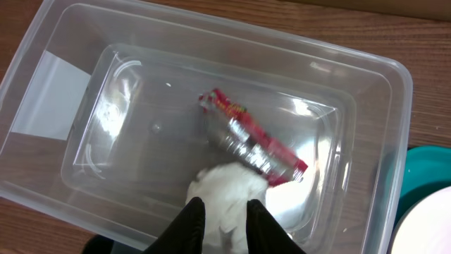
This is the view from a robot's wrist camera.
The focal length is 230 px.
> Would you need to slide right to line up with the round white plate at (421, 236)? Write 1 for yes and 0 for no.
1
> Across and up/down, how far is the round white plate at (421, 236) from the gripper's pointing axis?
right by 0.203 m, down by 0.132 m
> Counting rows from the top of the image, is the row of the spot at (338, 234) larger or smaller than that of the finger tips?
larger
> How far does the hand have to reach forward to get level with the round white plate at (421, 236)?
0.091 m
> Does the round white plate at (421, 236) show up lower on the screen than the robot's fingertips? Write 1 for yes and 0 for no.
1
